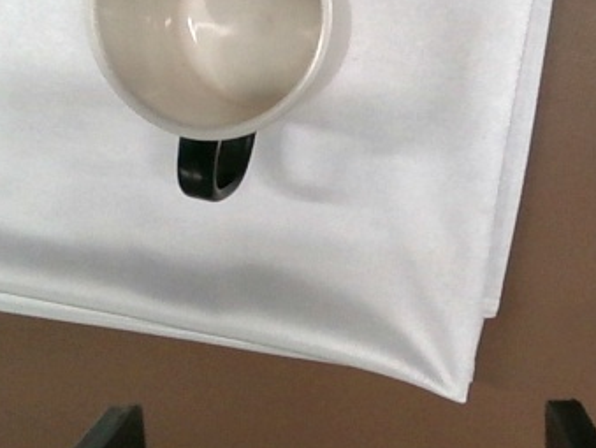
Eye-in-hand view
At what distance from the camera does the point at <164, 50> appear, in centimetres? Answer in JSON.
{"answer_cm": 32}
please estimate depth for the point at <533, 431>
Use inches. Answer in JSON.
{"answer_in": 14}
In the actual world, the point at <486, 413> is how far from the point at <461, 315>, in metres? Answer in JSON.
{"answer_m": 0.06}
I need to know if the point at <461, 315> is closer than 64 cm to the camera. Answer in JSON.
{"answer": true}
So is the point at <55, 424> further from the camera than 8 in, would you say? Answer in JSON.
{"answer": true}
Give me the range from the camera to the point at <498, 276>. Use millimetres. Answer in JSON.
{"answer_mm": 329}
